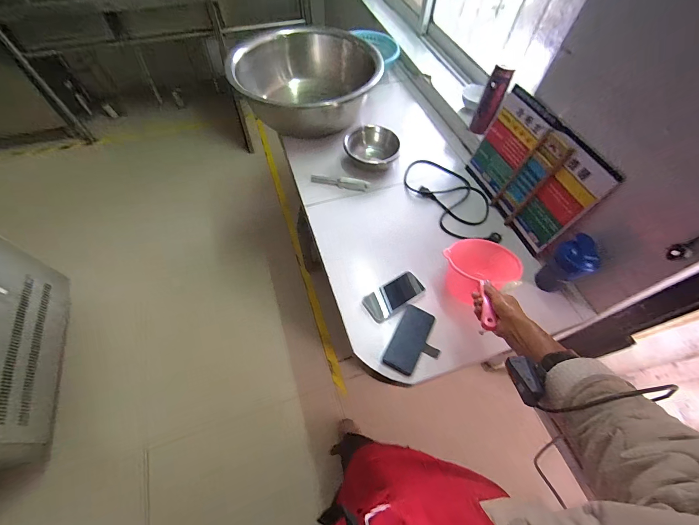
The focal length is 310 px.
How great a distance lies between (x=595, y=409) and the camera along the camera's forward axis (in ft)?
1.176

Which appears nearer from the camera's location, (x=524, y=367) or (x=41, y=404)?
(x=524, y=367)

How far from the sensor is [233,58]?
1.079 m

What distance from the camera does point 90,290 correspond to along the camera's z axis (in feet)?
5.386

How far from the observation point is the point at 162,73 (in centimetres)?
209.5

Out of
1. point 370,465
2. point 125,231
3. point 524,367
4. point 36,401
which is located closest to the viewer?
point 524,367

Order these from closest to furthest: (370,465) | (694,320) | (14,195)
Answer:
1. (370,465)
2. (694,320)
3. (14,195)

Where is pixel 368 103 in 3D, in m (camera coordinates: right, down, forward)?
(0.076, -0.637, 1.234)

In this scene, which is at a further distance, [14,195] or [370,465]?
[14,195]

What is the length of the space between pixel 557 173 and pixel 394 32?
128.6 centimetres

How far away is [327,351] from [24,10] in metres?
2.389

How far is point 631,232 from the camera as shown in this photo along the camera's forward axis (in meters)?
0.771

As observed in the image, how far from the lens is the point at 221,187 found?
216.5 centimetres

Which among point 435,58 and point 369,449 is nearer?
point 369,449

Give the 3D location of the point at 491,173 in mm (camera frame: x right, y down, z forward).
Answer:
(463, -290, 1002)

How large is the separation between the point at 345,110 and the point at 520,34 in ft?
2.280

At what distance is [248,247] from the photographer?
204.7 centimetres

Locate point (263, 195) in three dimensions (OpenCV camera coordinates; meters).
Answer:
(-0.633, -0.487, 2.252)

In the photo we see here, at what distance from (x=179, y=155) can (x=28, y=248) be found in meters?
0.949

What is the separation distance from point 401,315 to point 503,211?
50.8cm

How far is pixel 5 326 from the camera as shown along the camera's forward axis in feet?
3.564

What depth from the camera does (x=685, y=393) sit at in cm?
86.3

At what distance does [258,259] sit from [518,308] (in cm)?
165.5
